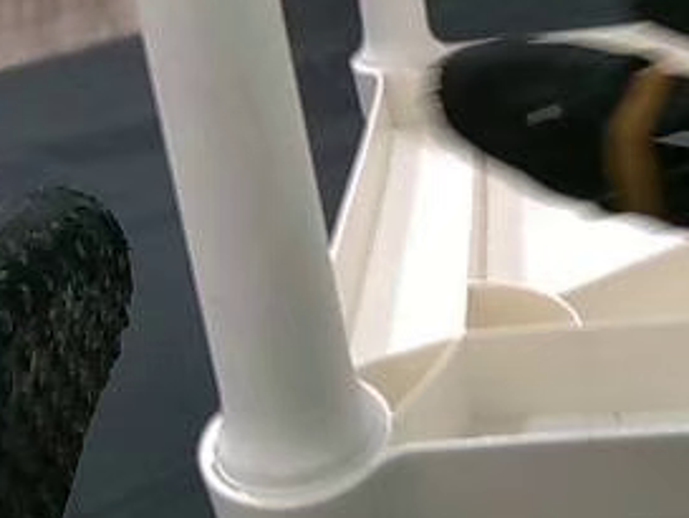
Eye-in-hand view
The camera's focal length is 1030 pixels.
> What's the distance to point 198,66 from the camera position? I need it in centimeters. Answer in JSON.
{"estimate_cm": 22.1}
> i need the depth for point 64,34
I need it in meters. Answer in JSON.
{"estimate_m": 1.256}
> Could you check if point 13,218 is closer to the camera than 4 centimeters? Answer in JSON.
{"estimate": false}
